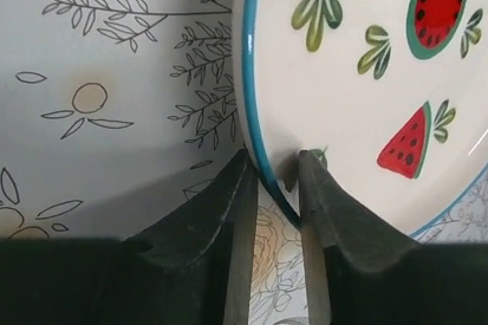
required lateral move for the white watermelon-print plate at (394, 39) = right
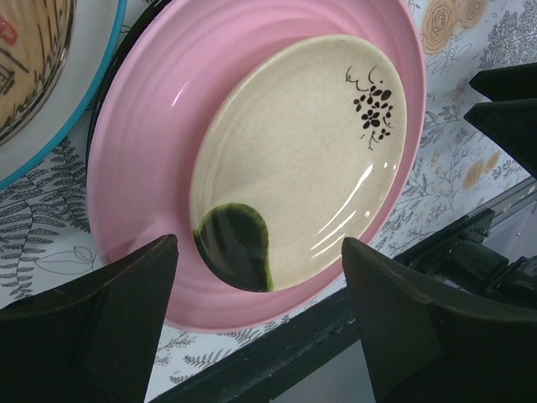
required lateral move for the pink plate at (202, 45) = left
